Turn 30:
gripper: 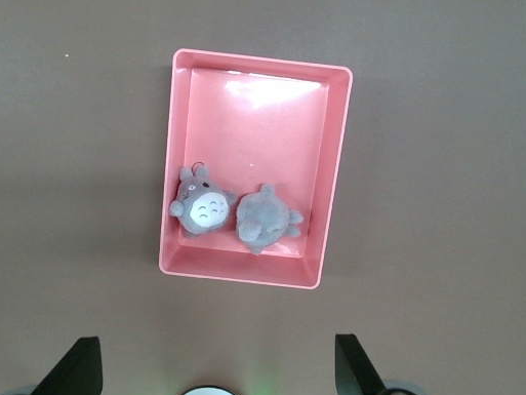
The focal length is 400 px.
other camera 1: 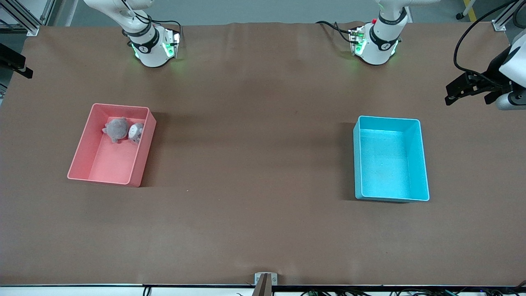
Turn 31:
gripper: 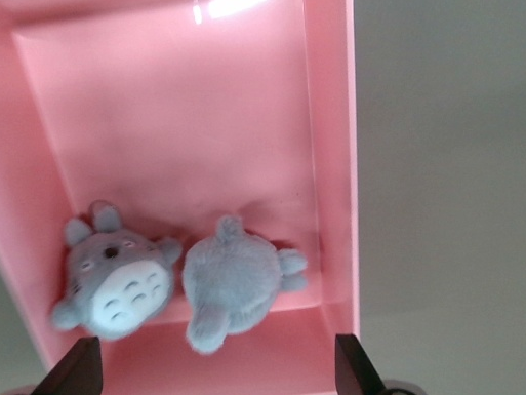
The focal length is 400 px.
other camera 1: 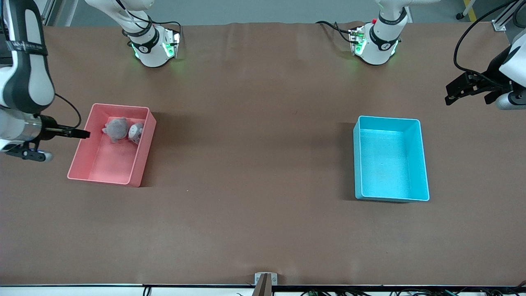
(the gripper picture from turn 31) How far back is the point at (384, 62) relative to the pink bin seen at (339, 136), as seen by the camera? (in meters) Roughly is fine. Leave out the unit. 0.05
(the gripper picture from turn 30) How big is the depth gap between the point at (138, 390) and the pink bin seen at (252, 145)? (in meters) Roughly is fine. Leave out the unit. 0.10
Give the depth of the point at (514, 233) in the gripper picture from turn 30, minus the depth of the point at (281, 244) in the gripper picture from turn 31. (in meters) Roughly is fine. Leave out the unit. 0.32
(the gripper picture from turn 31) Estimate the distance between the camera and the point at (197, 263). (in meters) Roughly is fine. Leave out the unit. 0.32
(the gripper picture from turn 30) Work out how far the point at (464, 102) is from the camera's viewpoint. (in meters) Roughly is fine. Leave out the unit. 0.64
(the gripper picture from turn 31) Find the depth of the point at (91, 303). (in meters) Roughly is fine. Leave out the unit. 0.30
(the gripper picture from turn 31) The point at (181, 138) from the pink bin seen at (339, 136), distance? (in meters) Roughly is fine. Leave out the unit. 0.14
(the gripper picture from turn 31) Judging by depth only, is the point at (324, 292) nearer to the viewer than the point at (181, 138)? no
